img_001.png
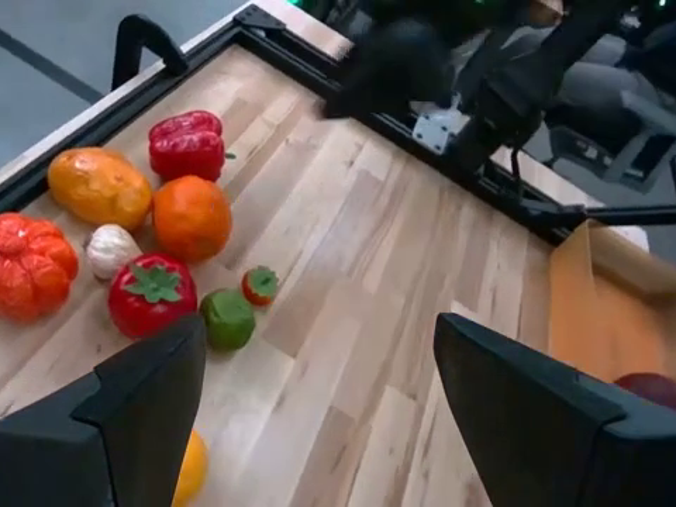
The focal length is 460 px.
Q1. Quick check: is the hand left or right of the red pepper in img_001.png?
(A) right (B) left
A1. A

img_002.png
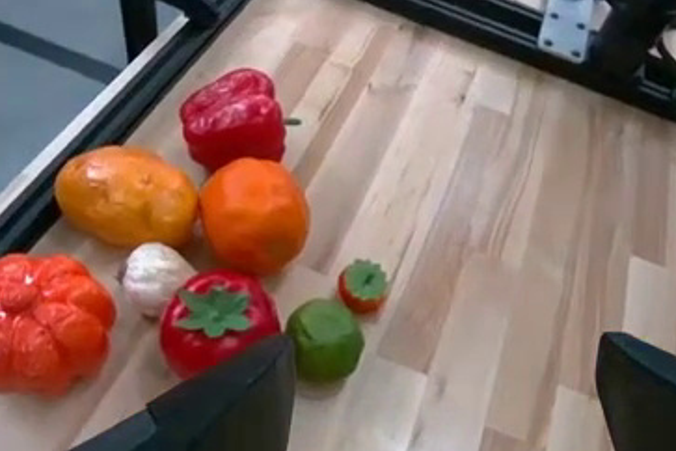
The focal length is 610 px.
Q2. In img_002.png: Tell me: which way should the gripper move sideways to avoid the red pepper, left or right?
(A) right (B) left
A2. A

